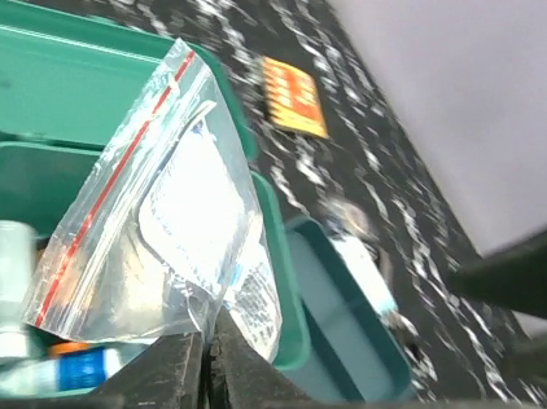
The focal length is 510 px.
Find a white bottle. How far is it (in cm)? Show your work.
Position in the image: (7, 242)
Edge pixels: (4, 364), (7, 222)
Span in the image = √((7 − 4)² + (364 − 222)²) = 142 px
Real span ≈ 10.1 cm
Distance = focal length × real span / span in the image = 510 × 10.1 / 142 = 36.3 cm
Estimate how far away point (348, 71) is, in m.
0.752
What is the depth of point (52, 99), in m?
0.388
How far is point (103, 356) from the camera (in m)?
0.343
